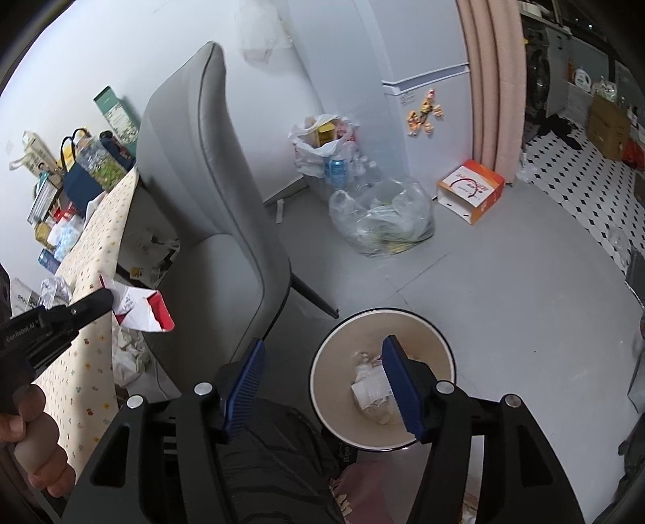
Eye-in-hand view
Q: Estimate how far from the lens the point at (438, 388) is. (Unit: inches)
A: 2.8 in
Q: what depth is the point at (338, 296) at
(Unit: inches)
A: 36.6 in
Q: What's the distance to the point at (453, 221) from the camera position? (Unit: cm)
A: 91.3 cm
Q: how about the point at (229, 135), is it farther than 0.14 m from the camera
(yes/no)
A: yes
